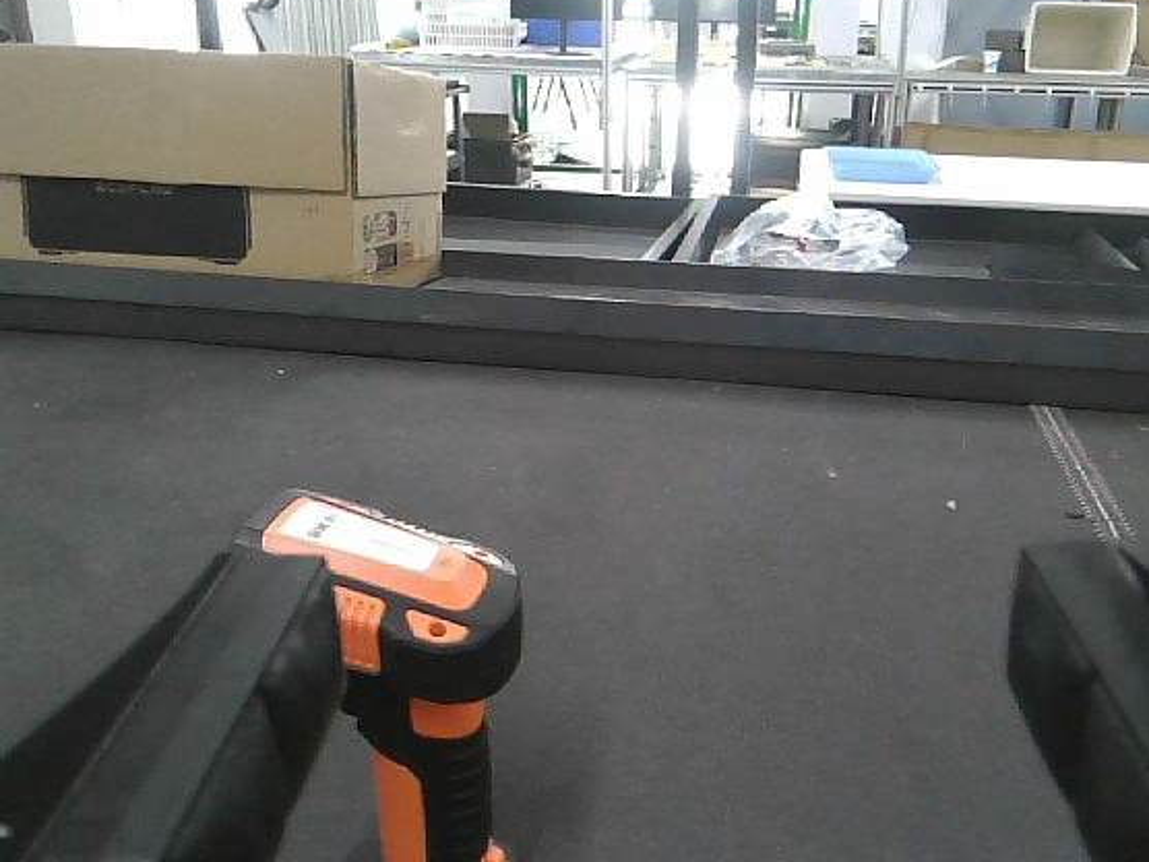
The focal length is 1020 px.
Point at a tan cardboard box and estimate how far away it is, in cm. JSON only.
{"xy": [145, 158], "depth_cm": 104.2}
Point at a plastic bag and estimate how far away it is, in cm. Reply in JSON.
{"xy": [796, 230], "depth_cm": 169.0}
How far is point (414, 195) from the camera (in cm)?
117.3
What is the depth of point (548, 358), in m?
1.02
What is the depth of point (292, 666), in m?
0.10
